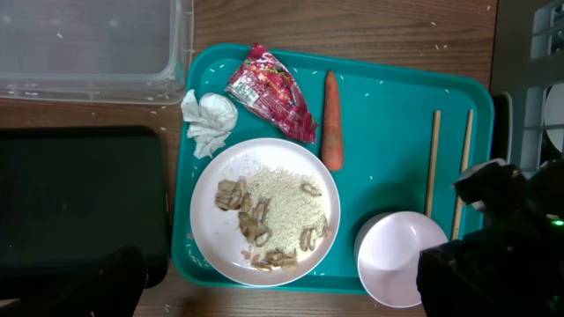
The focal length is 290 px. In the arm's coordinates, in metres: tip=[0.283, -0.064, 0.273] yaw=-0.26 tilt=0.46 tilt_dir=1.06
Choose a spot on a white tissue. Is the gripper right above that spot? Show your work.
White tissue: at (210, 117)
Spot straight below the gripper: (255, 184)
Offset right in the picture ~ -0.054 m
Offset up in the picture ~ 0.080 m
Picture right, in the arm's axes = (cos(yaw), sin(yaw)) = (cos(-0.26), sin(-0.26)) = (0.966, -0.257)
Picture up, in the arm's axes = (-sin(yaw), cos(yaw)) = (0.257, 0.966)
Move = offset right * picture right + offset up * picture up = -0.054 * (0.966, -0.257) + 0.080 * (0.257, 0.966) = (-0.032, 0.091) m
Goal = tip + move = (0.283, -0.064) + (-0.032, 0.091) = (0.251, 0.027) m
Length of the move = sqrt((-0.032)**2 + 0.091**2) = 0.096 m
Lined up (within 0.02 m)? 0.096 >= 0.02, so no
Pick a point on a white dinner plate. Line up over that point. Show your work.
White dinner plate: at (273, 153)
Spot straight below the gripper: (255, 184)
Offset right in the picture ~ 0.022 m
Offset up in the picture ~ 0.039 m
Picture right, in the arm's axes = (cos(yaw), sin(yaw)) = (cos(-0.26), sin(-0.26)) = (0.966, -0.257)
Picture up, in the arm's axes = (-sin(yaw), cos(yaw)) = (0.257, 0.966)
Move = offset right * picture right + offset up * picture up = 0.022 * (0.966, -0.257) + 0.039 * (0.257, 0.966) = (0.031, 0.032) m
Goal = tip + move = (0.283, -0.064) + (0.031, 0.032) = (0.314, -0.032) m
Length of the move = sqrt(0.031**2 + 0.032**2) = 0.045 m
Lined up before moving (within 0.02 m)? 0.045 >= 0.02, so no
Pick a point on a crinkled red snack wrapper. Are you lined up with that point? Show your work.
Crinkled red snack wrapper: at (263, 87)
Spot straight below the gripper: (255, 184)
Offset right in the picture ~ 0.007 m
Offset up in the picture ~ 0.120 m
Picture right, in the arm's axes = (cos(yaw), sin(yaw)) = (cos(-0.26), sin(-0.26)) = (0.966, -0.257)
Picture up, in the arm's axes = (-sin(yaw), cos(yaw)) = (0.257, 0.966)
Move = offset right * picture right + offset up * picture up = 0.007 * (0.966, -0.257) + 0.120 * (0.257, 0.966) = (0.038, 0.114) m
Goal = tip + move = (0.283, -0.064) + (0.038, 0.114) = (0.321, 0.050) m
Length of the move = sqrt(0.038**2 + 0.114**2) = 0.120 m
Lined up (within 0.02 m)? 0.120 >= 0.02, so no
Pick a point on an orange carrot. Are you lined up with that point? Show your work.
Orange carrot: at (331, 146)
Spot straight below the gripper: (255, 184)
Offset right in the picture ~ 0.093 m
Offset up in the picture ~ 0.048 m
Picture right, in the arm's axes = (cos(yaw), sin(yaw)) = (cos(-0.26), sin(-0.26)) = (0.966, -0.257)
Picture up, in the arm's axes = (-sin(yaw), cos(yaw)) = (0.257, 0.966)
Move = offset right * picture right + offset up * picture up = 0.093 * (0.966, -0.257) + 0.048 * (0.257, 0.966) = (0.102, 0.022) m
Goal = tip + move = (0.283, -0.064) + (0.102, 0.022) = (0.385, -0.042) m
Length of the move = sqrt(0.102**2 + 0.022**2) = 0.104 m
Lined up (within 0.02 m)? 0.104 >= 0.02, so no
